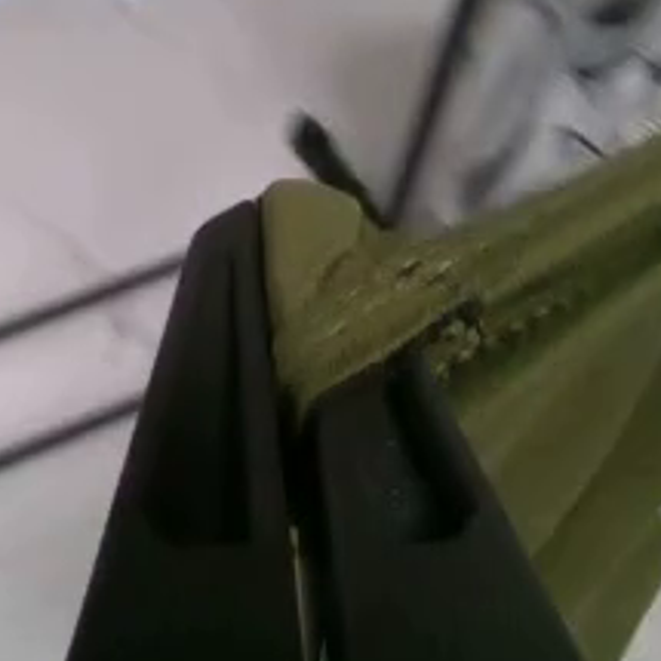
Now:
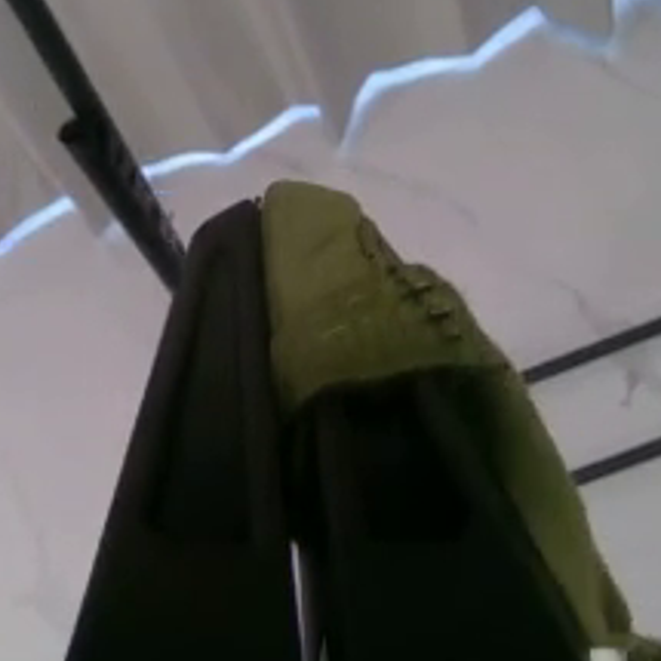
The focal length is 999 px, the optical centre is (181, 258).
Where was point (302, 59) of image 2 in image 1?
out of view
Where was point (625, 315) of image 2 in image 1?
[116, 264]
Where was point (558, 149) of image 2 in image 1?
[64, 86]
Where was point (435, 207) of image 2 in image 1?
out of view
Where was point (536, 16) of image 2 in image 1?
out of view
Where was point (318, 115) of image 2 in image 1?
out of view
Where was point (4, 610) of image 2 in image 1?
out of view
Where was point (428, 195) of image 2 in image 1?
out of view
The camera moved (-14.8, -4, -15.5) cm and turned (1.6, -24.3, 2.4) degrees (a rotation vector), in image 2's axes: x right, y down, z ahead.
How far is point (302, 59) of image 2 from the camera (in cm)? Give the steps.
Match in image 1: out of view, so can't triangulate
Estimated depth: about 147.7 cm
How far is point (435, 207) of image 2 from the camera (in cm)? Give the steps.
Match in image 1: out of view, so can't triangulate
Estimated depth: about 145.6 cm
